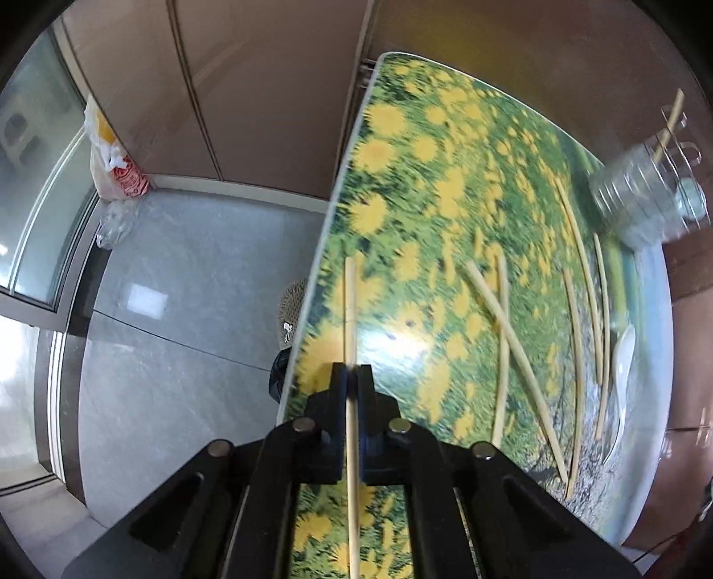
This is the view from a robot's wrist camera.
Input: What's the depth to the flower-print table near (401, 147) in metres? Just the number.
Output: 0.169
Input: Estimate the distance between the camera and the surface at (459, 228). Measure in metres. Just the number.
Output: 0.160
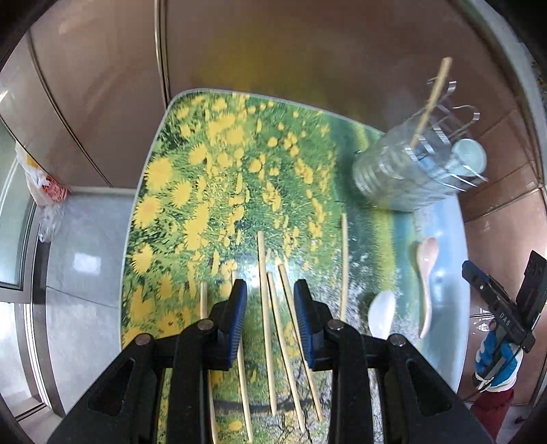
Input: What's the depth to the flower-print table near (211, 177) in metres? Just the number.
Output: 0.211
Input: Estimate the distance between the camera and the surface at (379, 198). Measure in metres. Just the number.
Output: 0.224
